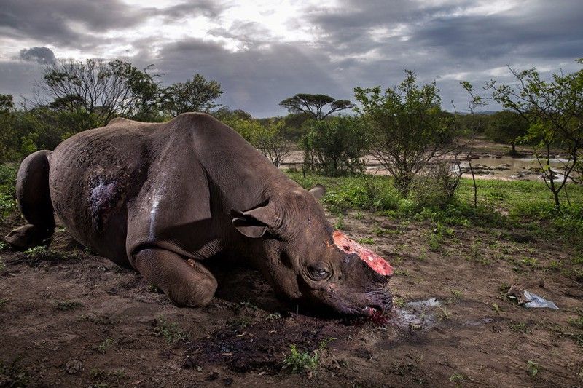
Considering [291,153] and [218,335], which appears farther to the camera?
[291,153]

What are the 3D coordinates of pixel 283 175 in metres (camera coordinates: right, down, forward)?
(-0.09, -0.22, 4.61)

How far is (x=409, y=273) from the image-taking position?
5.82m

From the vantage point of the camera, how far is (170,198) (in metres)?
4.28

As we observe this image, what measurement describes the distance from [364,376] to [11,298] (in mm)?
3769

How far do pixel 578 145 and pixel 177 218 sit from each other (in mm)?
9817

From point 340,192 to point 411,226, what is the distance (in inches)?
156

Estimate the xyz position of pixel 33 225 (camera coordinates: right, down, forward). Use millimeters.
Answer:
(-3989, 484, 6184)

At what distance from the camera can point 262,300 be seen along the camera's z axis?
4.55m

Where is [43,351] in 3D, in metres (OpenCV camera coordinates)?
(-1.99, 1.27, 3.22)

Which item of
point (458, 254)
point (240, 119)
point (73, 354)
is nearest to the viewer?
point (73, 354)

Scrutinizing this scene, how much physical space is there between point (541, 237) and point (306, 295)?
22.1ft

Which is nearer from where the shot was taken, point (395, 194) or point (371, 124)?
point (395, 194)

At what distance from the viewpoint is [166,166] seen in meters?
4.51

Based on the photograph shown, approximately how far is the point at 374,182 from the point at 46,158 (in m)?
9.60

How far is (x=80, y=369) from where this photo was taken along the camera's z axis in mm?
2998

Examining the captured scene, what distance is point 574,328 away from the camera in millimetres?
4359

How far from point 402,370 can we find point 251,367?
4.05ft

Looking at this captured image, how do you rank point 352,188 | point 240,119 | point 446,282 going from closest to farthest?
point 446,282 < point 352,188 < point 240,119

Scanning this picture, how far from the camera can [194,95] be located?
71.7ft

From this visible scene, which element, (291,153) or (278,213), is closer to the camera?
(278,213)

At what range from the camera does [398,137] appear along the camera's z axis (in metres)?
12.9

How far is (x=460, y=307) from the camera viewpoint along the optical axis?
4738mm
